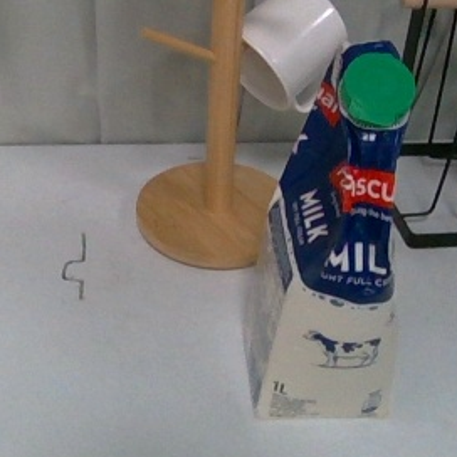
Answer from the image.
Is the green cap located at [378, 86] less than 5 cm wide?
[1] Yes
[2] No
[1] Yes
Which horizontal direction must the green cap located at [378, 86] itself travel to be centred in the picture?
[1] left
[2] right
[1] left
